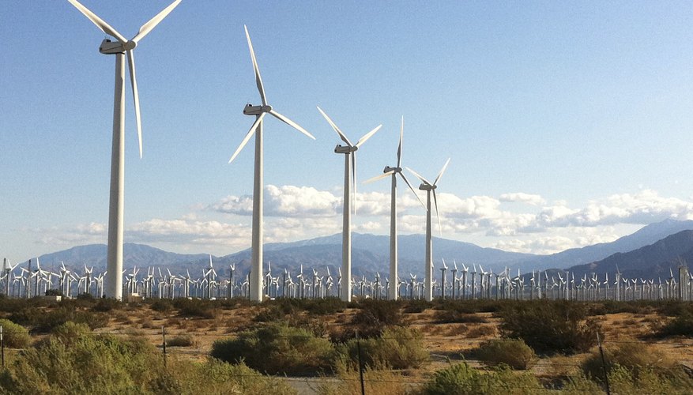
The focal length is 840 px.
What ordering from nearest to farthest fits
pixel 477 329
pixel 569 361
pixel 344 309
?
pixel 569 361, pixel 477 329, pixel 344 309

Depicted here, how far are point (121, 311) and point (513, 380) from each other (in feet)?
136

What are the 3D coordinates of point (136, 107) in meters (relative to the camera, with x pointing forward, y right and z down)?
(58.34, -14.52, -6.20)

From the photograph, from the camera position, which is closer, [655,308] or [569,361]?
[569,361]

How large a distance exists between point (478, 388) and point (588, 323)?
56.4 feet

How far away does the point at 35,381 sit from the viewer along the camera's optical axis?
1908 cm

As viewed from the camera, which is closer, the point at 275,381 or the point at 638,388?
the point at 638,388

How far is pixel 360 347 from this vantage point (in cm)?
2642

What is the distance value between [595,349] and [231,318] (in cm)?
2590

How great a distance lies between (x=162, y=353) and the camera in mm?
24250

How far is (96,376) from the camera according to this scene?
1936 centimetres

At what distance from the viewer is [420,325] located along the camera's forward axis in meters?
46.0

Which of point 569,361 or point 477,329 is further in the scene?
point 477,329

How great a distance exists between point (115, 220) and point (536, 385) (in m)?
43.8

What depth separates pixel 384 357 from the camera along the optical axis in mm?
25641

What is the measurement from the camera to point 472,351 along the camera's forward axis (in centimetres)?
3086

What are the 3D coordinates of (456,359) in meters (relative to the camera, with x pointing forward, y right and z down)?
(29.84, 3.88, 5.71)

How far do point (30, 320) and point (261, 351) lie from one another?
77.7 feet

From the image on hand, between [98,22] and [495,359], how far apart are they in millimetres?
44385

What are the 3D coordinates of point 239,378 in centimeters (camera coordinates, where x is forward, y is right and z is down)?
(1872, -236, 402)

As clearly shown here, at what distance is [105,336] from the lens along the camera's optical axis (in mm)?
25391

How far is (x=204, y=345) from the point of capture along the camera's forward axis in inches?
1396

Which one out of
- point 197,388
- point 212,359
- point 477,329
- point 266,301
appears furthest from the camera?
point 266,301
